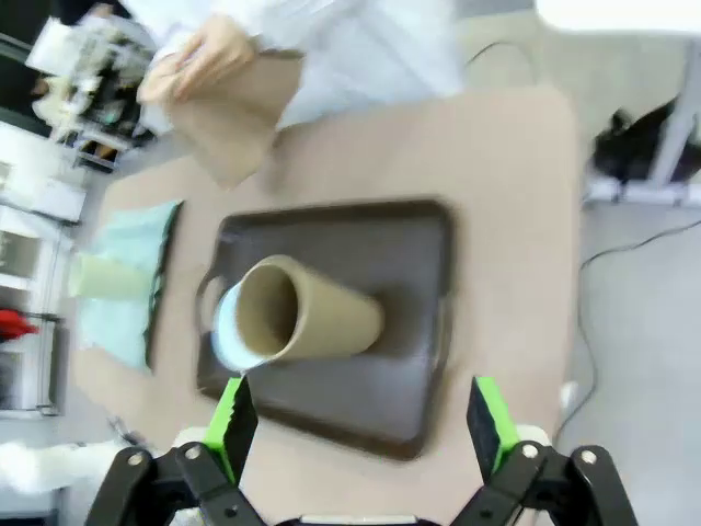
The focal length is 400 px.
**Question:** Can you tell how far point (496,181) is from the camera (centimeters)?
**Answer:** 41.8 cm

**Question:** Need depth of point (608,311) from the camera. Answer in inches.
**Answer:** 42.5 in

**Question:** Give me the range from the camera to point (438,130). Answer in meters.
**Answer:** 0.469 m

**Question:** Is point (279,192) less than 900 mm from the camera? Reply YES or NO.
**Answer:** YES

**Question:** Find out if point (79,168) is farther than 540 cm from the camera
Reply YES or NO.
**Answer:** NO

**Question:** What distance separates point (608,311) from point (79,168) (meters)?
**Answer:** 4.851 m

